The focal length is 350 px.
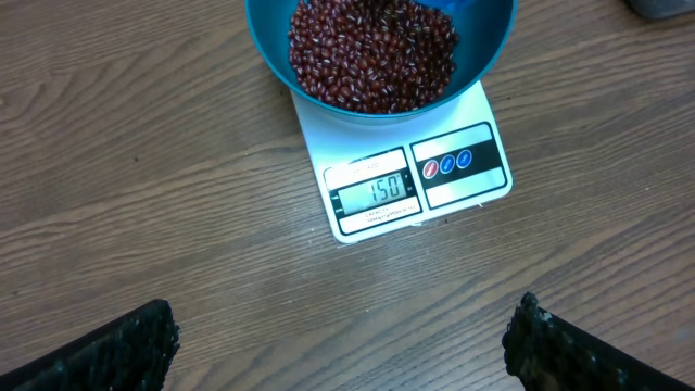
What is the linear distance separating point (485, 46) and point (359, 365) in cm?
25.2

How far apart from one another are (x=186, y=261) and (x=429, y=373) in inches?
8.64

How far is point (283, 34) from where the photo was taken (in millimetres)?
263

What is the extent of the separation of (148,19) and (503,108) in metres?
0.334

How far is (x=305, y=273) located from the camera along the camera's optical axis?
29.2 centimetres

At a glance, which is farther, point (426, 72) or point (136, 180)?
point (136, 180)

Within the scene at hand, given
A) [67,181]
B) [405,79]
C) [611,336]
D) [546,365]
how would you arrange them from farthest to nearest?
[67,181] > [611,336] > [405,79] > [546,365]

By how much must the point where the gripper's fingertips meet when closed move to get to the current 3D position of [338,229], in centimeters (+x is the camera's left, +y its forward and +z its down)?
(0.7, 18.6, -0.7)

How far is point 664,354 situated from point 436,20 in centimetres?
32.0

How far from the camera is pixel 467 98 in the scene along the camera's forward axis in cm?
28.7

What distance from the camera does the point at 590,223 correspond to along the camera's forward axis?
0.295m

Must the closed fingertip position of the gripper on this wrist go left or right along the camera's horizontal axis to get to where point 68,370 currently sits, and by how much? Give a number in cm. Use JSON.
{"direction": "left", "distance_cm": 4.8}

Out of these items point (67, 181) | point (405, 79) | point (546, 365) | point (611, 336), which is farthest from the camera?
point (67, 181)

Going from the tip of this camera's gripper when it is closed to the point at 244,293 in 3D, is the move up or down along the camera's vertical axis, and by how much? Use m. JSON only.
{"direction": "down", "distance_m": 0.047}

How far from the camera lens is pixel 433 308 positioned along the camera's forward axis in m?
0.287

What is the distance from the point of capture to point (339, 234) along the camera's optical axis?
11.09 inches

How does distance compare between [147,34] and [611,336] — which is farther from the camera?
[147,34]

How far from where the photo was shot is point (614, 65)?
0.312 m

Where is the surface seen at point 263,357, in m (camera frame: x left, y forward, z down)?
(0.069, 0.284, 0.130)

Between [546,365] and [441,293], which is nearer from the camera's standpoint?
[546,365]

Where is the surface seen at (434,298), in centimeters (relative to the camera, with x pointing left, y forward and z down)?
(-7.1, 28.8, 8.3)

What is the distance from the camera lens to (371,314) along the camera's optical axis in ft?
0.943

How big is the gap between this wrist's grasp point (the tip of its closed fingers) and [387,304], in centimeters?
20.3

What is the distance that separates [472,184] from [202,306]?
243 millimetres

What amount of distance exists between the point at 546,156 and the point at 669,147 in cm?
10.7

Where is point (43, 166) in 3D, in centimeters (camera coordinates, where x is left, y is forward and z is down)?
(26.8, 30.7, -2.6)

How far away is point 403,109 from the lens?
24.9cm
